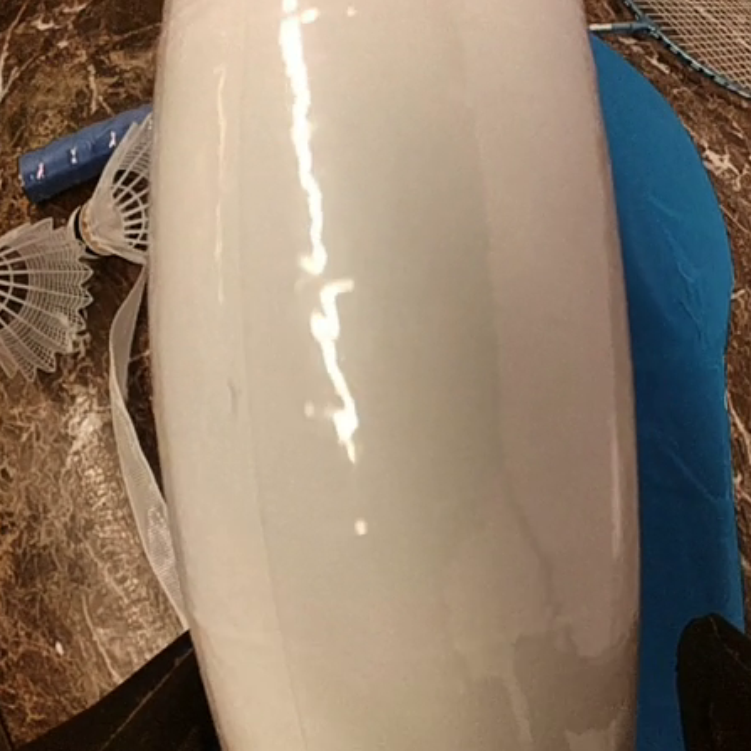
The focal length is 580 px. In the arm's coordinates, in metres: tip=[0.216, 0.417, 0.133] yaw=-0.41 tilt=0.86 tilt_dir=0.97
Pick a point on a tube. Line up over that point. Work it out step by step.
Tube: pixel (392, 343)
Going straight down, the gripper lands at: (462, 653)
Gap right in the image ≈ -0.018 m
Gap up in the image ≈ 0.036 m
Image right, in the arm's axes = (cos(yaw), sin(yaw)) = (cos(-0.41), sin(-0.41)) = (0.917, -0.399)
Image up, in the arm's axes = (-sin(yaw), cos(yaw)) = (0.399, 0.917)
Move = gap right * image right + gap up * image up = -0.018 * (0.917, -0.399) + 0.036 * (0.399, 0.917) = (-0.002, 0.040) m
Goal = tip + move = (0.216, 0.417) + (-0.002, 0.040) = (0.214, 0.457) m
Length of the move = sqrt((-0.002)^2 + 0.040^2) = 0.040 m
Lined up to begin with (within 0.02 m)? 0.040 >= 0.02, so no
